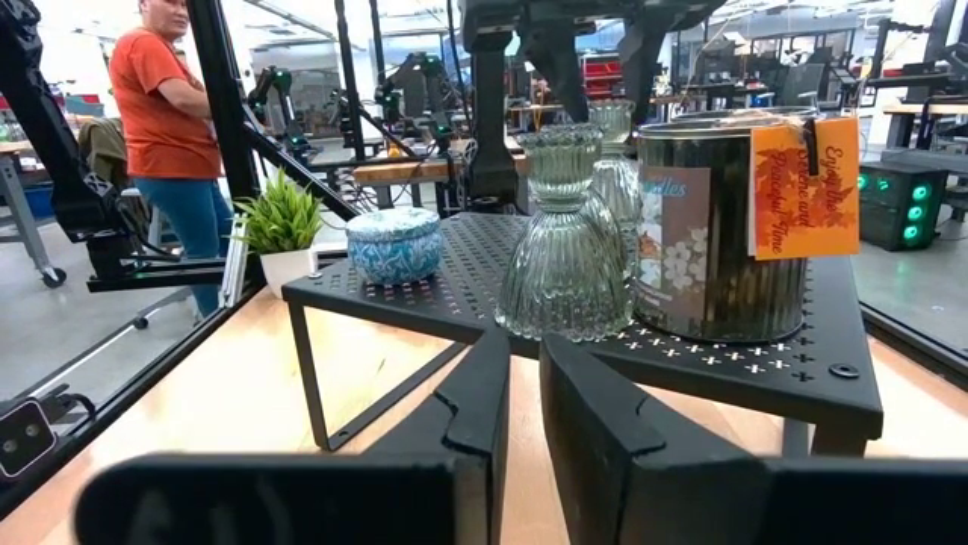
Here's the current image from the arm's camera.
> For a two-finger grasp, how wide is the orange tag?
38 mm.
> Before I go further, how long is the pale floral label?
69 mm.
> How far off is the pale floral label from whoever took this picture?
206 mm.
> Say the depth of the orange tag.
182 mm.
